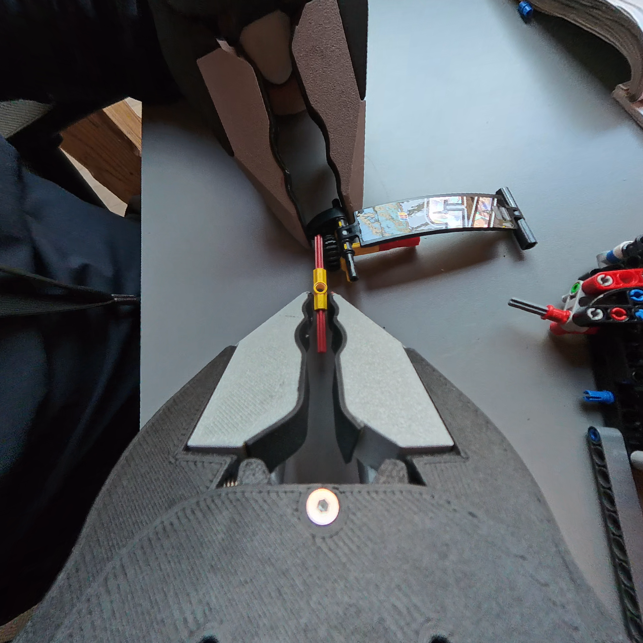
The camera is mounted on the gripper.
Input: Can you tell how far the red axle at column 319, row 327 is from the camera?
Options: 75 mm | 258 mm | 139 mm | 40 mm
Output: 139 mm
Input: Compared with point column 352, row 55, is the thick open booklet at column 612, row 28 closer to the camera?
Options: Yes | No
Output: No
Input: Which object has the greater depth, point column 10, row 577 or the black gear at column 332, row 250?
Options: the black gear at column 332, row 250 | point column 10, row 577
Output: point column 10, row 577
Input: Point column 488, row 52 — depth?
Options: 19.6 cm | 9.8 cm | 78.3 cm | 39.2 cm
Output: 19.6 cm
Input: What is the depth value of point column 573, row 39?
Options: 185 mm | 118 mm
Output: 185 mm
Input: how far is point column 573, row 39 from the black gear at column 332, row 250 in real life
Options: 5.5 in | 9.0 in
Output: 9.0 in
